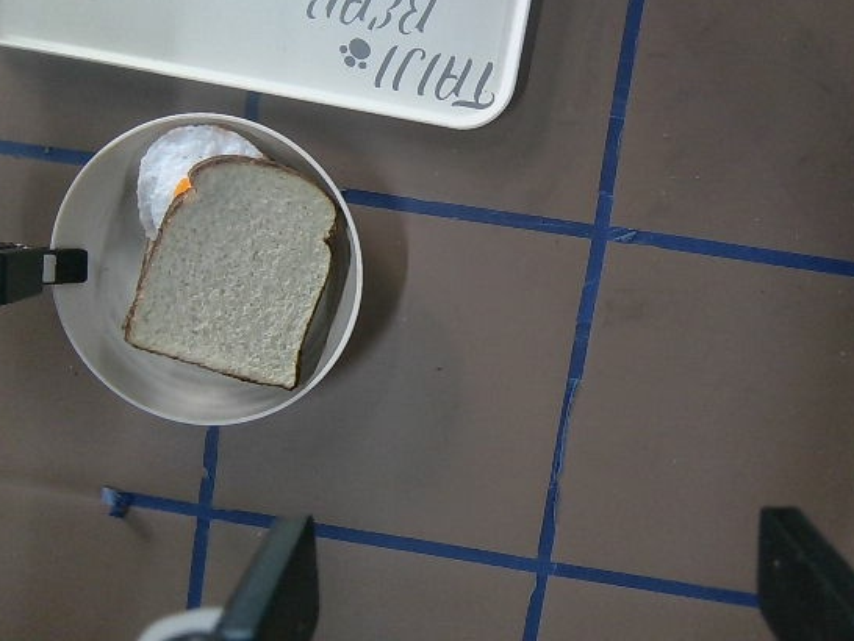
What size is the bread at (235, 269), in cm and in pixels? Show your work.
Physical span ≈ 13.8 cm
Edge pixels: (206, 367), (268, 161)
Span in pixels = sqrt((268 - 206)^2 + (367 - 161)^2) = 215 px
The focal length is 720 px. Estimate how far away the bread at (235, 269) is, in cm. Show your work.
Depth = focal length * physical span / span in pixels = 720 * 13.8 / 215 = 46.2 cm
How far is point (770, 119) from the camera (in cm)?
47.5
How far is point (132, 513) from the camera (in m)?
0.523
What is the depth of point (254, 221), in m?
0.456
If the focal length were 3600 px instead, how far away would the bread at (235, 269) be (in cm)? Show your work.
Depth = focal length * physical span / span in pixels = 3600 * 13.8 / 215 = 231.1 cm
